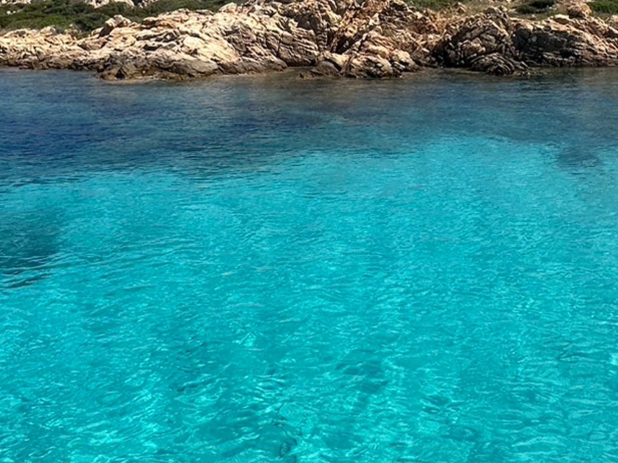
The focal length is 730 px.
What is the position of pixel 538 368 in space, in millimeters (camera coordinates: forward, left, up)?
(10023, -3114, -1851)

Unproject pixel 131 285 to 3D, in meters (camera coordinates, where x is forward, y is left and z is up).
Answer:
(12.87, 3.13, -0.94)

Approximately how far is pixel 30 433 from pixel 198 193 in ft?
33.3

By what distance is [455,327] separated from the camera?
11.2 metres

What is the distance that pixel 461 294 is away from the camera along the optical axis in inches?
486

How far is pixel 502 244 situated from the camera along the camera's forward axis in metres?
14.5

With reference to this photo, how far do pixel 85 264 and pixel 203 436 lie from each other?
6109 millimetres

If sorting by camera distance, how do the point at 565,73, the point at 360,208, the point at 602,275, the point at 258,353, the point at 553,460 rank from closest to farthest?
the point at 553,460, the point at 258,353, the point at 602,275, the point at 360,208, the point at 565,73

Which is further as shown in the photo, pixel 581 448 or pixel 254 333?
pixel 254 333

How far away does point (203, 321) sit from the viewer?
11.5 meters

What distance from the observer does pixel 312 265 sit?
1357 centimetres

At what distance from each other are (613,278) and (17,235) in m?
11.8

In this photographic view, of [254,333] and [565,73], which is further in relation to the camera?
[565,73]

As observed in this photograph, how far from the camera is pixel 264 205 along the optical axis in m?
17.2

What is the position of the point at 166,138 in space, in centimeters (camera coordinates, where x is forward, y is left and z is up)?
(2542, 499, 328)

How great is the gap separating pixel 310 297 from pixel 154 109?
858 inches

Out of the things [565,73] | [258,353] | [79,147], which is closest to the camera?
[258,353]

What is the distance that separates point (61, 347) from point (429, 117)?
20844 millimetres

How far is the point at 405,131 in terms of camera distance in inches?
1028

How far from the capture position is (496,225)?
15.6m

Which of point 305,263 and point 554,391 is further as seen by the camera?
point 305,263

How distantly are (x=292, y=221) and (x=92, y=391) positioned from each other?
23.7ft

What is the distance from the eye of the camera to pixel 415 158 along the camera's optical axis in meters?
21.9
